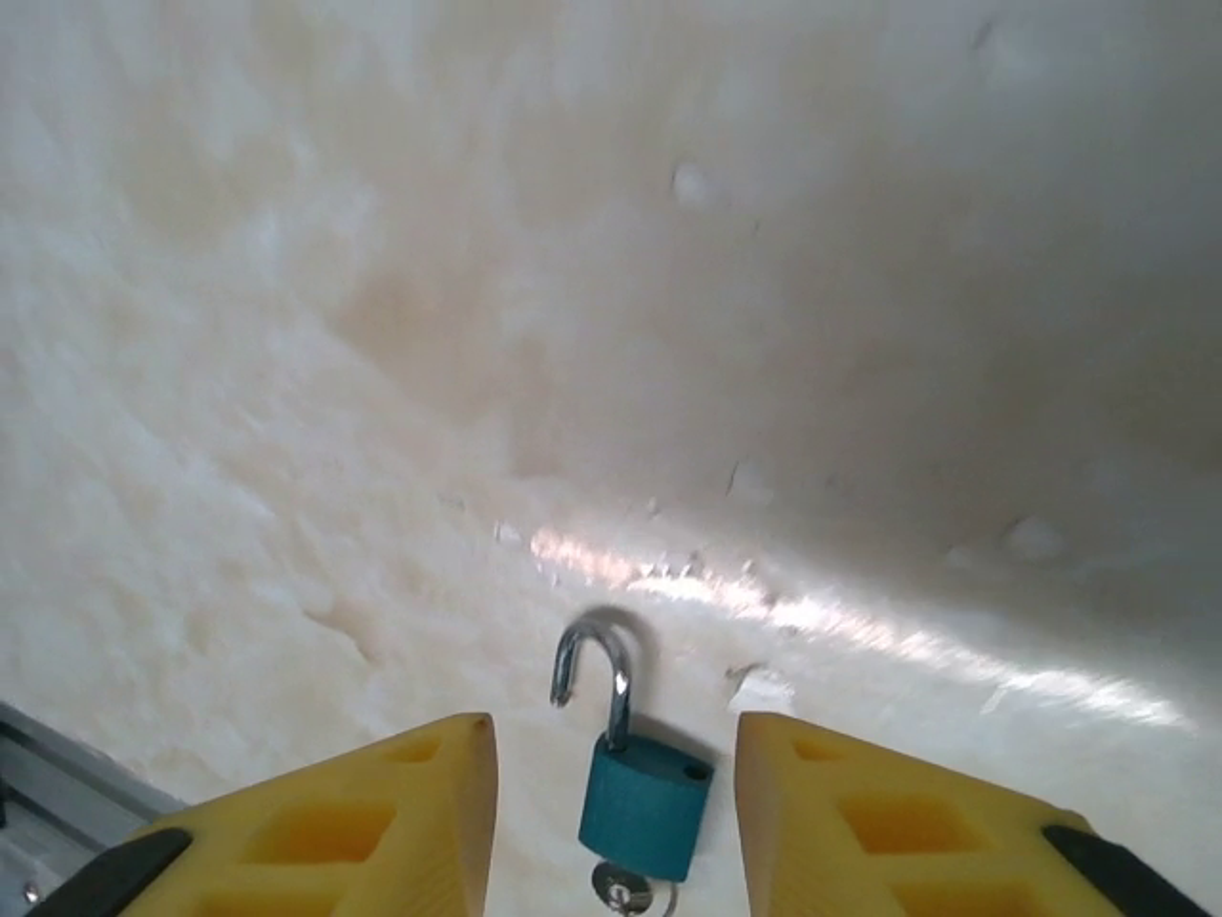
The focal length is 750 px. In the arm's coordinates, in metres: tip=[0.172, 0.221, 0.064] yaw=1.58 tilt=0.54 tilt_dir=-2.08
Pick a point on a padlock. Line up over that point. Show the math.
Padlock: at (646, 803)
Going straight down, the gripper lands at: (752, 602)
Gap right in the picture ≈ -0.016 m
Gap up in the picture ≈ -0.043 m
Picture right, in the arm's axes = (cos(yaw), sin(yaw)) = (cos(1.58), sin(1.58)) = (-0.009, 1.000)
Picture up, in the arm's axes = (-sin(yaw), cos(yaw)) = (-1.000, -0.009)
Move = gap right × picture right + gap up × picture up = -0.016 × (-0.009, 1.000) + (-0.043) × (-1.000, -0.009) = (0.043, -0.016) m
Target = tip + move = (0.172, 0.221) + (0.043, -0.016) = (0.215, 0.205) m
Length of the move = √(0.043² + (-0.016)²) = 0.046 m
Lined up to begin with (within 0.02 m)? 0.046 ≥ 0.02, so no
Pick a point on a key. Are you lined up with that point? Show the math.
Key: at (615, 885)
Going straight down, the gripper lands at: (752, 602)
Gap right in the picture ≈ -0.026 m
Gap up in the picture ≈ -0.068 m
Picture right, in the arm's axes = (cos(yaw), sin(yaw)) = (cos(1.58), sin(1.58)) = (-0.009, 1.000)
Picture up, in the arm's axes = (-sin(yaw), cos(yaw)) = (-1.000, -0.009)
Move = gap right × picture right + gap up × picture up = -0.026 × (-0.009, 1.000) + (-0.068) × (-1.000, -0.009) = (0.068, -0.025) m
Target = tip + move = (0.172, 0.221) + (0.068, -0.025) = (0.240, 0.196) m
Length of the move = √(0.068² + (-0.025)²) = 0.072 m
Lined up (within 0.02 m)? 0.072 ≥ 0.02, so no
